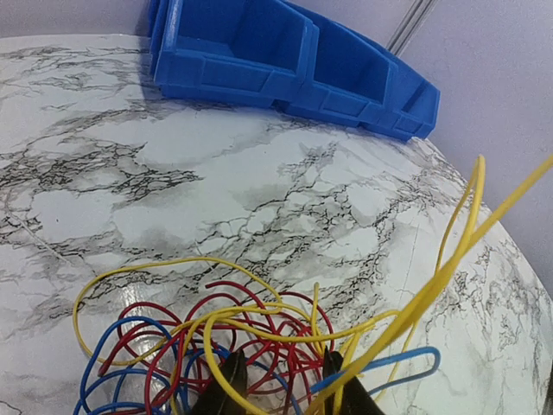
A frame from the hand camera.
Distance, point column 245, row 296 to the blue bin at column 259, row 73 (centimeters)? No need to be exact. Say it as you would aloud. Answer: twenty-one centimetres
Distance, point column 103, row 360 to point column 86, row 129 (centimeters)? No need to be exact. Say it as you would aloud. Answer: eighteen centimetres
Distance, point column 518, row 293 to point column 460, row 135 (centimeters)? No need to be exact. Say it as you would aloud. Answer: thirty-nine centimetres
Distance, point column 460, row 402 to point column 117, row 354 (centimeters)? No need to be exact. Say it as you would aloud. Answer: twenty-five centimetres
